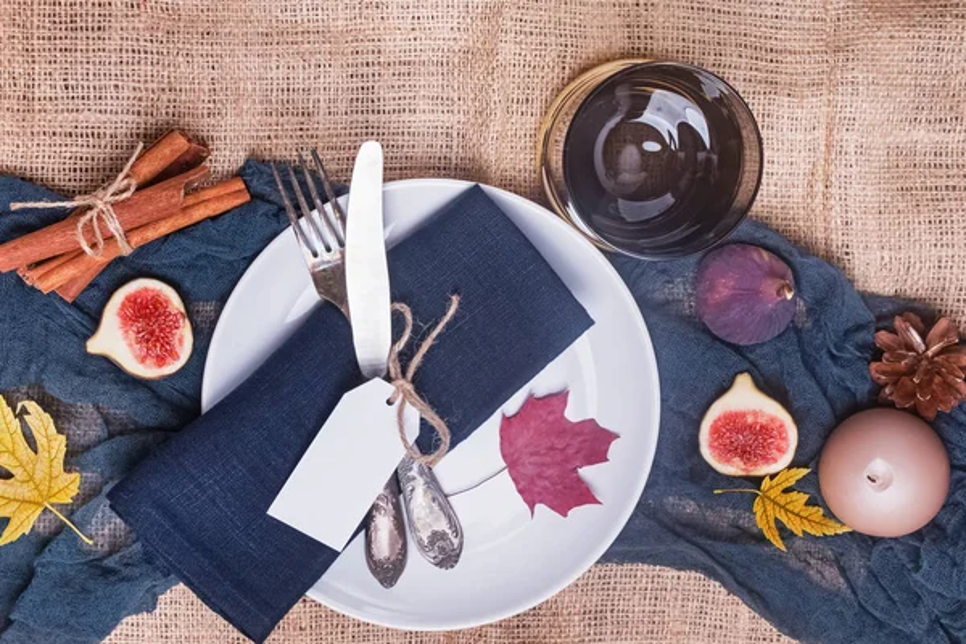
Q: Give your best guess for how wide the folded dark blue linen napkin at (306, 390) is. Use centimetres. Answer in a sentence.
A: The real width of the folded dark blue linen napkin at (306, 390) is roughly 9.0 centimetres.
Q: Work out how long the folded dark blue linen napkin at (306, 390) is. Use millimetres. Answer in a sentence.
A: In real life, the folded dark blue linen napkin at (306, 390) is about 253 millimetres long.
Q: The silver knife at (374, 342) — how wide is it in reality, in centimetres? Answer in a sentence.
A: The silver knife at (374, 342) measures 1.8 centimetres across.
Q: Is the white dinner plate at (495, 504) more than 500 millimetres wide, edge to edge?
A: No
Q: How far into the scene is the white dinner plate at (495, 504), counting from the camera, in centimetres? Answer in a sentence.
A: In this image, the depth of the white dinner plate at (495, 504) is roughly 73.1 centimetres.
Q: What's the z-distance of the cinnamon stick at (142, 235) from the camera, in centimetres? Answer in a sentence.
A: From the lens, the cinnamon stick at (142, 235) is about 70.5 centimetres away.
